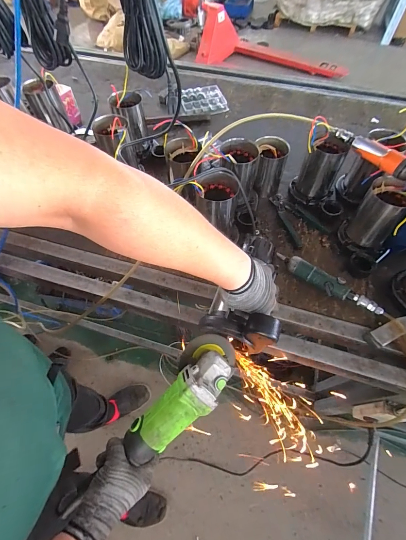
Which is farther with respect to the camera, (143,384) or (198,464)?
(143,384)

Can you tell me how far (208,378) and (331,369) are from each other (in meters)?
0.282

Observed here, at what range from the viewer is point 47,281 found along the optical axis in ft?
2.163

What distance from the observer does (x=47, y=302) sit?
1.408 m

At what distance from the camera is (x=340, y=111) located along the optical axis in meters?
0.969

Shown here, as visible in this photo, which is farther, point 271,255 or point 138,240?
point 271,255

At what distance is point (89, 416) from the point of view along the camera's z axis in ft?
3.388

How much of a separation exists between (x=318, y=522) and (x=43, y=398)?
123.7 cm

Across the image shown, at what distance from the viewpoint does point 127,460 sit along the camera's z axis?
431mm

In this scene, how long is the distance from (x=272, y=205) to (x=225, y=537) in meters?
1.200

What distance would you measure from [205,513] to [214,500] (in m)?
0.052

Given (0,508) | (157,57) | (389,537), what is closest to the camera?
(0,508)

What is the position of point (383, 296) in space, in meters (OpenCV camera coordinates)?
(0.420, 0.063, 0.643)

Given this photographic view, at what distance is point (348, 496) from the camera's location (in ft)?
3.452

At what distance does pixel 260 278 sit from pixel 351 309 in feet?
0.966

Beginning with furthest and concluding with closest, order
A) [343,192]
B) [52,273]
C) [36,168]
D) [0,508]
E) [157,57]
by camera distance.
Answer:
[343,192], [52,273], [157,57], [0,508], [36,168]

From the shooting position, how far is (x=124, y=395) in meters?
1.215

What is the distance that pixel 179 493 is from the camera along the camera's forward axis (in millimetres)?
1073

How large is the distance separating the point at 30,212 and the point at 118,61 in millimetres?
1289

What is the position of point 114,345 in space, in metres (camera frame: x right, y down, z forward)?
(-0.428, 0.369, 1.341)

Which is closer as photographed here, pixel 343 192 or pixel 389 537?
pixel 343 192

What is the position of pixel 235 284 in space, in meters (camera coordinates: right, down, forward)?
(0.048, 0.021, 0.400)

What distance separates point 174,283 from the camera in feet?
2.120
